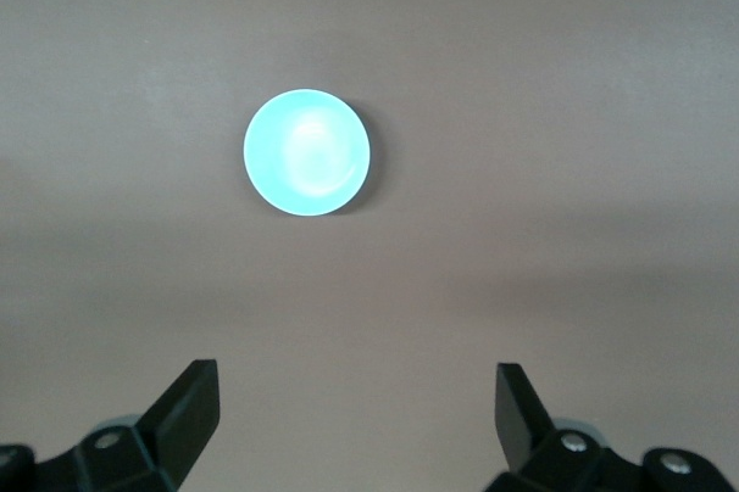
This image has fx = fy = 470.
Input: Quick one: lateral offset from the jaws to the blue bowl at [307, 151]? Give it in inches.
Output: Left 2.9 in.
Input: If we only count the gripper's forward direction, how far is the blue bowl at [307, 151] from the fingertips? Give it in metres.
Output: Around 0.329 m.
